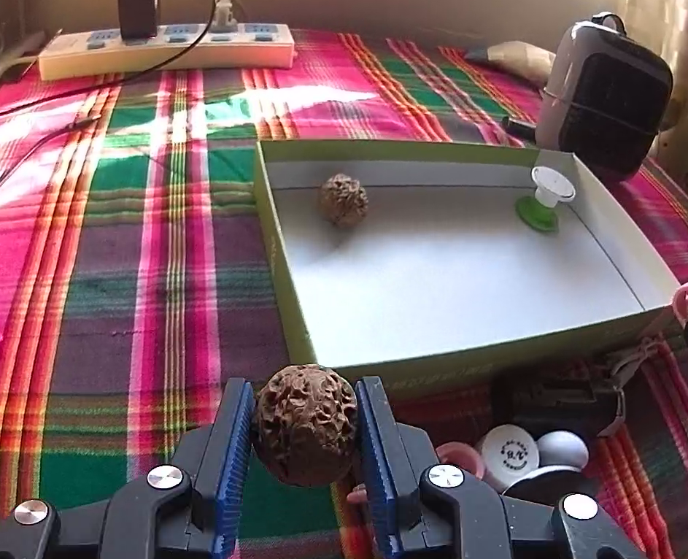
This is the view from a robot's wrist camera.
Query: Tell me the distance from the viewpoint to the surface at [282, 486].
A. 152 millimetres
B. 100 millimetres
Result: A.
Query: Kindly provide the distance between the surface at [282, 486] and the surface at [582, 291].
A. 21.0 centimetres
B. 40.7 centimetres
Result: A.
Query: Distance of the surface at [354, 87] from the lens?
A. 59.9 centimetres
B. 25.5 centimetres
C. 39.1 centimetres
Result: C.
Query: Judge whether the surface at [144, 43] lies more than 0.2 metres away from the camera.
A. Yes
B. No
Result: A.
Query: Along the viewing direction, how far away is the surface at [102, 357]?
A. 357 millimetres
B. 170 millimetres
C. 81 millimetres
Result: B.
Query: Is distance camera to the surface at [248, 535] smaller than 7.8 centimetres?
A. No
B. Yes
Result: A.
